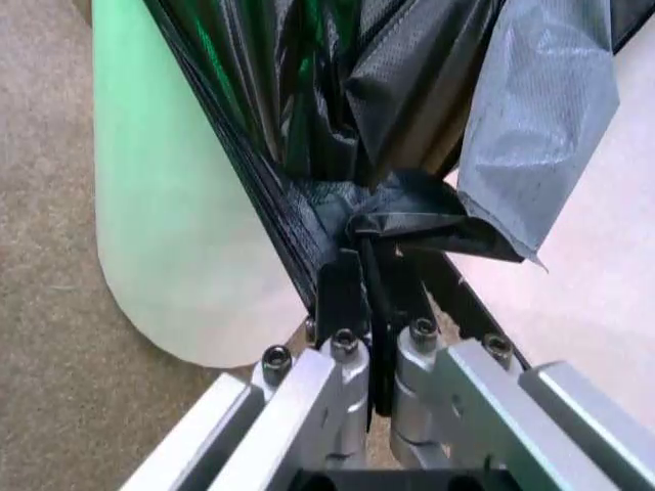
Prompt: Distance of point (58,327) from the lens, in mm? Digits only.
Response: 260

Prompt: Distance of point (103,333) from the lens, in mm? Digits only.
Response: 272

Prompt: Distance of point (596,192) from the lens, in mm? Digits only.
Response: 361

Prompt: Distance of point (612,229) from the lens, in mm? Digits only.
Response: 360

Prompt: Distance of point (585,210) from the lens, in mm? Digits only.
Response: 370

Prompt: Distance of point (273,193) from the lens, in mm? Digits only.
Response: 131

